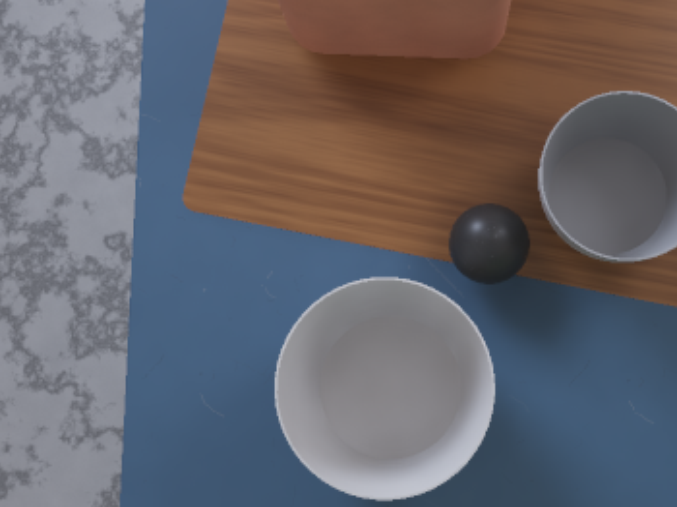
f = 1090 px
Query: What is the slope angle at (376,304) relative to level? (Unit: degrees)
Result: 77°
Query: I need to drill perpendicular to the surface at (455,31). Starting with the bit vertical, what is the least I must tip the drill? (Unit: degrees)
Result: 90°
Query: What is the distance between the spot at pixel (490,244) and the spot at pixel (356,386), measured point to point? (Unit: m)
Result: 0.142 m
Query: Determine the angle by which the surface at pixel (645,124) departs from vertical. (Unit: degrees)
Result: 10°
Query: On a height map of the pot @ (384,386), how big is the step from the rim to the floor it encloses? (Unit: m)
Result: 0.096 m
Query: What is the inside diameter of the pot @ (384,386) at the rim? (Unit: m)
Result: 0.135 m
